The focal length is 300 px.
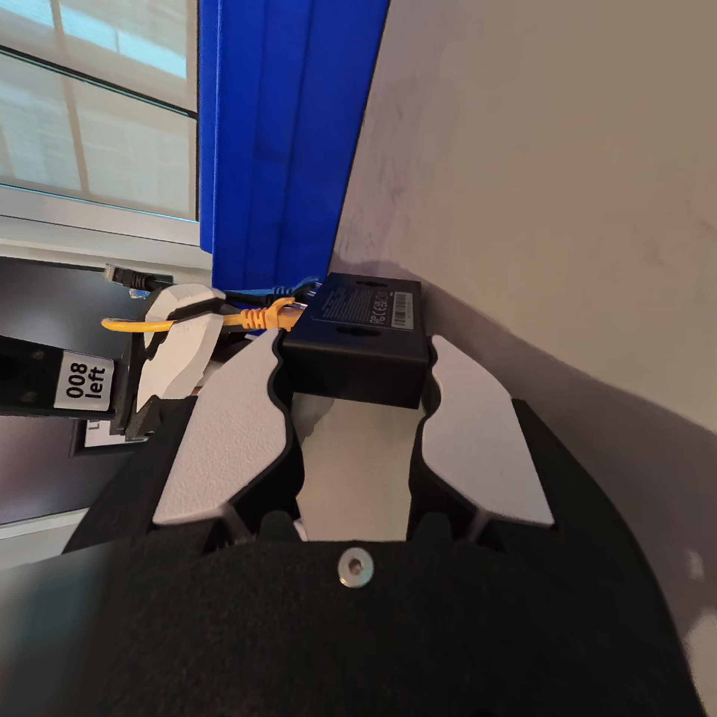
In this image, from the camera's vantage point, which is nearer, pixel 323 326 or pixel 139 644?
pixel 139 644

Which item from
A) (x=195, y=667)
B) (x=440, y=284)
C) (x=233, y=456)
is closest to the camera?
(x=195, y=667)

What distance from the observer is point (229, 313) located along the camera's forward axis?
163 millimetres

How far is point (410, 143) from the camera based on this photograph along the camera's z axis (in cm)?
18.5

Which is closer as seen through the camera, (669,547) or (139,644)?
(139,644)

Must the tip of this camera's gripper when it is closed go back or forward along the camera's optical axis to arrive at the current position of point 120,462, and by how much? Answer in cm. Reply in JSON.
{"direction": "forward", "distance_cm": 134.0}

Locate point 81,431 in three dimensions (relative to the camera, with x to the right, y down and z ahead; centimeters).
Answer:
(-66.7, 17.5, 72.5)

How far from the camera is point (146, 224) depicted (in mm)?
2314

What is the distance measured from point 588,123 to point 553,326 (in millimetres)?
70

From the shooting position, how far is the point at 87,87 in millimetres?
1854

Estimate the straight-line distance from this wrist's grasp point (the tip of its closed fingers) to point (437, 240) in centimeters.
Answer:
7.5

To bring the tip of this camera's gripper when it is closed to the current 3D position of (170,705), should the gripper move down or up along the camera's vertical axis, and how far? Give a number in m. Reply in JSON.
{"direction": "down", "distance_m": 0.052}

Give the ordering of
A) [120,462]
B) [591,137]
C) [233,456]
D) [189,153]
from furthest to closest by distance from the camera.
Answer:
[189,153], [120,462], [591,137], [233,456]

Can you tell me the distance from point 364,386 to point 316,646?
0.078 metres

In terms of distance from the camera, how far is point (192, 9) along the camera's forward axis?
1834 millimetres

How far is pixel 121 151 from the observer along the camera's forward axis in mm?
2071

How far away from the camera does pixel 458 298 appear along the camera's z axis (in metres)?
0.154

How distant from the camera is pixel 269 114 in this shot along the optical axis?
198 mm

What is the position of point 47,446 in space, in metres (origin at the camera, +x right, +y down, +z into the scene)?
(-1.359, 0.384, 1.313)

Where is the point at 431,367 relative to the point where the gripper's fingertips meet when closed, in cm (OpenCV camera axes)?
(2.6, 1.3, -3.9)

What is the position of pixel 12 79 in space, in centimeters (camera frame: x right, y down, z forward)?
(-198.8, -160.2, 172.8)

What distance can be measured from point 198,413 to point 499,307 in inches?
4.91

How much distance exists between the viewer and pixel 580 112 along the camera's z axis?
10.6cm

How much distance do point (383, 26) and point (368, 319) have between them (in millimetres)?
226

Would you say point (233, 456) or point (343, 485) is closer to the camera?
point (233, 456)

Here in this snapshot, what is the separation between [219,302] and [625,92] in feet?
0.539

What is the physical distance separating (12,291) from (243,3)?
1.710m
